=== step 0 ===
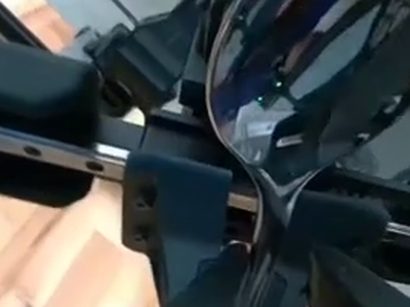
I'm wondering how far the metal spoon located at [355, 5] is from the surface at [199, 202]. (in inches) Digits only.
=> 2.6
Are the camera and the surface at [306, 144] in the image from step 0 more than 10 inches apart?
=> No.
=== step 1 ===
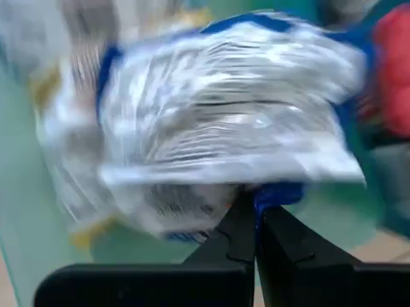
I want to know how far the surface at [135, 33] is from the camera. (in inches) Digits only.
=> 6.8
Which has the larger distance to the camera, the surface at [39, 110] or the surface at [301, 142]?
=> surface at [39, 110]
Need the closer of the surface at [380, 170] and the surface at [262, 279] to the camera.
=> surface at [262, 279]
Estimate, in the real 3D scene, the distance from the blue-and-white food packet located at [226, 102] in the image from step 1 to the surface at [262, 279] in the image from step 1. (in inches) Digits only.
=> 2.5
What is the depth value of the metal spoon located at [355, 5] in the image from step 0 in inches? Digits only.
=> 3.9
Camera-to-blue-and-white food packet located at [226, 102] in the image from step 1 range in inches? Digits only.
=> 4.1
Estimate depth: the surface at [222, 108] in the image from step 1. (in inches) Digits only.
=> 4.1
